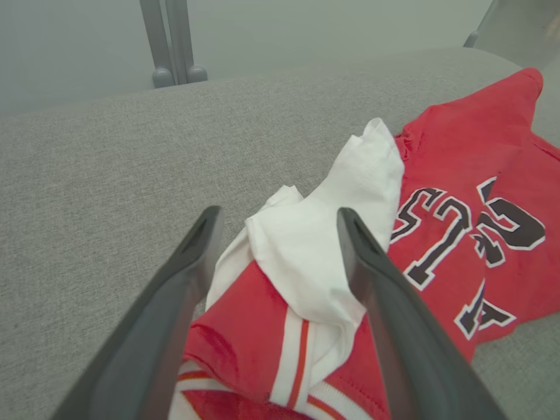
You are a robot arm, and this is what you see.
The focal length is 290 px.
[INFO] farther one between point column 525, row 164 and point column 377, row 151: point column 525, row 164
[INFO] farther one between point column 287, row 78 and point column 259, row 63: point column 259, row 63
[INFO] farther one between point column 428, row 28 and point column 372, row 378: point column 428, row 28
